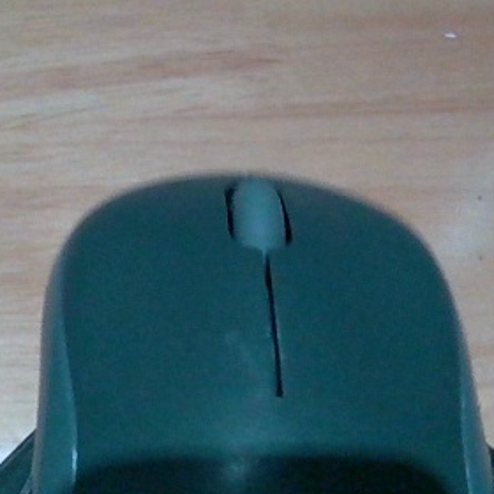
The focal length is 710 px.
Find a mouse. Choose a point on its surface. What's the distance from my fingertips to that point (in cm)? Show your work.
Where the fingertips would meet: at (240, 446), depth ≈ 10.0 cm
Mouse: at (265, 441), depth ≈ 7.5 cm
Ahead = object depth − fingertip depth = 7.5 − 10.0 = -2.5 cm
Right of the fingertips ≈ 0.1 cm
Down from the fingertips ≈ -0.6 cm
Straight-line distance = √(ahead² + right² + down²) = √((-2.5)² + 0.1² + (-0.6)²) = 2.6 cm
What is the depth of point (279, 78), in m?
0.196
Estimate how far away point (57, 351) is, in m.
0.083
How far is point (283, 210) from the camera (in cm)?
9.6
